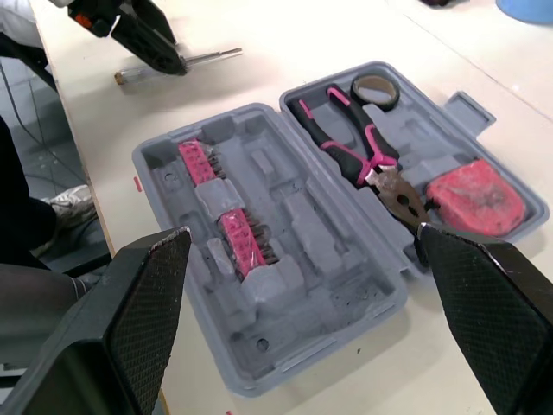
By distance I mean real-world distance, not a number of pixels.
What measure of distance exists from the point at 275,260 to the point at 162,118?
0.586 feet

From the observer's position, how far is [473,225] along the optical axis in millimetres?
226

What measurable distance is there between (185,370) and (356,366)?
0.100 meters

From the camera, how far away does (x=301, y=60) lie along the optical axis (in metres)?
0.352

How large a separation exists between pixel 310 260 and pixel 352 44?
267mm

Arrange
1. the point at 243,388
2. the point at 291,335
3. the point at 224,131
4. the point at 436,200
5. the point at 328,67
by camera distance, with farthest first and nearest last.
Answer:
the point at 328,67 → the point at 224,131 → the point at 436,200 → the point at 291,335 → the point at 243,388

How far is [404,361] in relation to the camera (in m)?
0.198

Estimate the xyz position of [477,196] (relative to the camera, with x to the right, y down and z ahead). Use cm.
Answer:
(14.6, -1.1, 23.8)

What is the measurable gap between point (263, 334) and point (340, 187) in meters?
0.116

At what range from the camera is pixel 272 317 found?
0.211 meters

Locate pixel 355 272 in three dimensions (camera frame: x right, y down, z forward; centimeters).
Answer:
(5.4, 4.0, 22.1)

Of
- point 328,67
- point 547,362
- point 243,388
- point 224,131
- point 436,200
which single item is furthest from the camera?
point 328,67

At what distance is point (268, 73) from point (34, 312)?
1.107ft

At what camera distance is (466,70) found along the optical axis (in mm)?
344

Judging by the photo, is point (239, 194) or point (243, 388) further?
point (239, 194)

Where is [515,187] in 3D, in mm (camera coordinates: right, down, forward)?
(178, -18, 243)

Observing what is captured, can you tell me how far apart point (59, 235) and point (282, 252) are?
1.097 metres

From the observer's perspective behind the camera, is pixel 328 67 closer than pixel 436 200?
No

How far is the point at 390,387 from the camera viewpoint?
19.1cm

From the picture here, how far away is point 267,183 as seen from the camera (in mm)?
261

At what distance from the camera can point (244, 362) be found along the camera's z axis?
0.639 feet

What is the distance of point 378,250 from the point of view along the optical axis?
0.224 m

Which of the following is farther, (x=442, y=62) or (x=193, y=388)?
(x=442, y=62)
